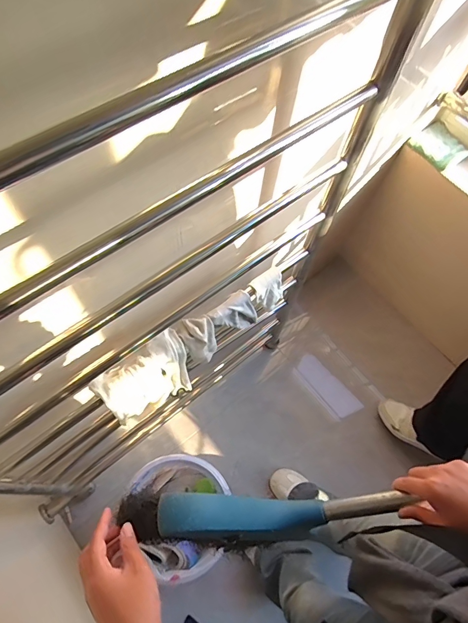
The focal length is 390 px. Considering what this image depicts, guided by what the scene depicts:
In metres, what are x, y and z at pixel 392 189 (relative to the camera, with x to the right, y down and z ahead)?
(0.489, -0.378, 1.213)

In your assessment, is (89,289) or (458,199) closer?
(89,289)

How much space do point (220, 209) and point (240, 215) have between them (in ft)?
0.575

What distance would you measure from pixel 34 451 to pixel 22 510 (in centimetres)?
31.8

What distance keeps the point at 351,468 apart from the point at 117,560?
0.958m

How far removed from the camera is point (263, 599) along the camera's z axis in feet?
3.570

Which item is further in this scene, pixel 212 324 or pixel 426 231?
pixel 426 231

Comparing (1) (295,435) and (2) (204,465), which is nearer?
(2) (204,465)

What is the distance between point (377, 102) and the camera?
0.528 metres

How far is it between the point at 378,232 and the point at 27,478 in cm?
125.0

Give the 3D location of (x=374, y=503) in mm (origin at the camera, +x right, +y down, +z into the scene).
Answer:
(178, 243, 497)

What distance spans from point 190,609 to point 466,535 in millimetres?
980

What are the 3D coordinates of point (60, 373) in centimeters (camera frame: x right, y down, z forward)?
(-35.5, 12.8, 80.5)

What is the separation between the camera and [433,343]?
1446mm

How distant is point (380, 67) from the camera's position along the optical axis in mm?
498

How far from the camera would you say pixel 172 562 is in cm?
93.4

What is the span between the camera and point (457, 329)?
134.1 centimetres

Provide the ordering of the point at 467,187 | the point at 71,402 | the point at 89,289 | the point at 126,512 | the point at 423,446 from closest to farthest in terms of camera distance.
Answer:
1. the point at 126,512
2. the point at 89,289
3. the point at 71,402
4. the point at 467,187
5. the point at 423,446

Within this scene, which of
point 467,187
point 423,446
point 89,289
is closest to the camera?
point 89,289

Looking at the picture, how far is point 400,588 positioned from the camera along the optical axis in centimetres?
38.2

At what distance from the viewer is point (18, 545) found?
0.989 m

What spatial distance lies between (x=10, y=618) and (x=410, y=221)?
4.968ft

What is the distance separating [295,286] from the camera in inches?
39.90
